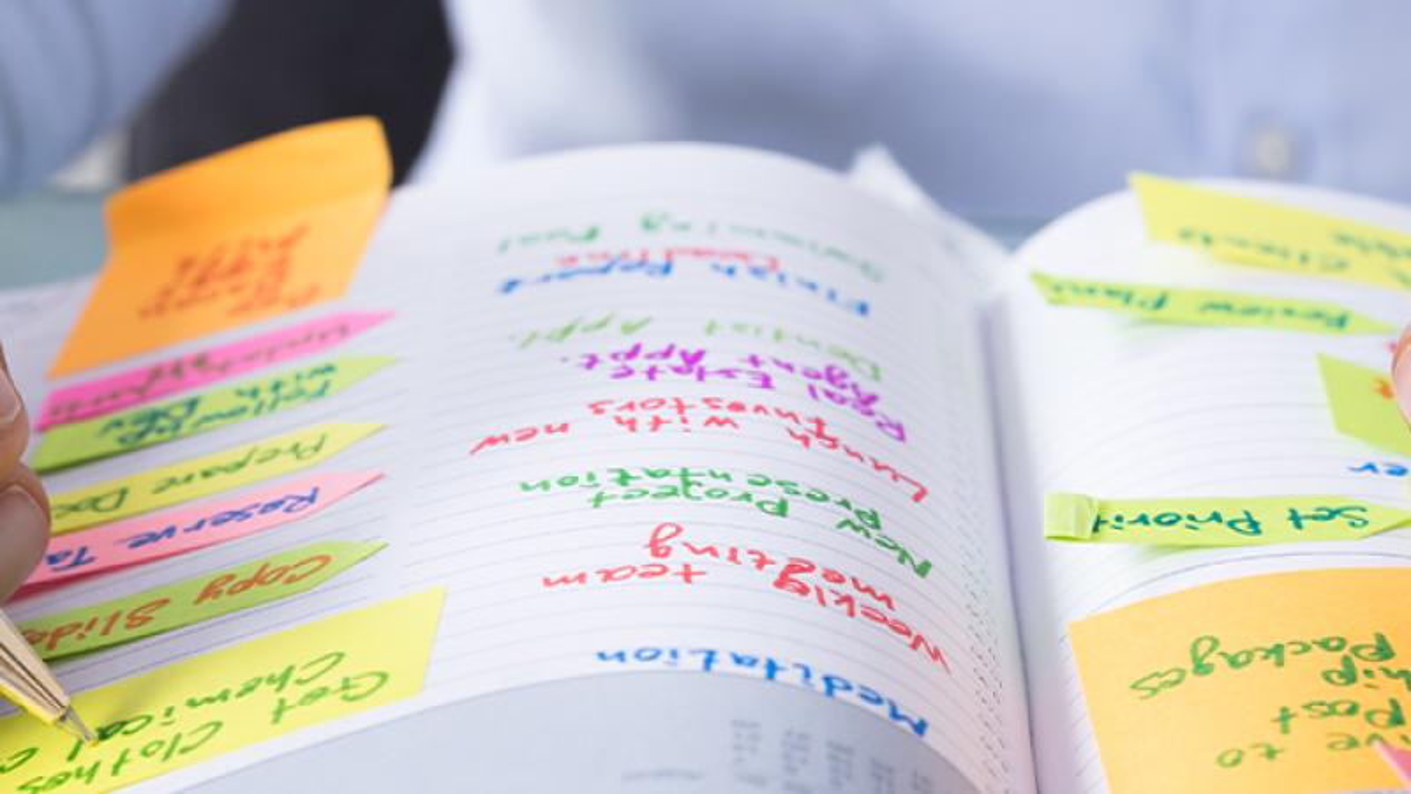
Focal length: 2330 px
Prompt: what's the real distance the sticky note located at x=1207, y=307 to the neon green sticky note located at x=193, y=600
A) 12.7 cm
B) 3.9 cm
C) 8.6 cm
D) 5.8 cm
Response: A

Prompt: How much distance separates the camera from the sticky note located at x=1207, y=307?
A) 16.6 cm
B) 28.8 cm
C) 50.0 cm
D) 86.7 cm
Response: B

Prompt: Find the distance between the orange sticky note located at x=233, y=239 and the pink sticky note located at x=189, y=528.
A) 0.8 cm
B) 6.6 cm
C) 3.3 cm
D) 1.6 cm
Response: B

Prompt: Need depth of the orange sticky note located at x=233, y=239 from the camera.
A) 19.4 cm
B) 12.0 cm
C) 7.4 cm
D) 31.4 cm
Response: D

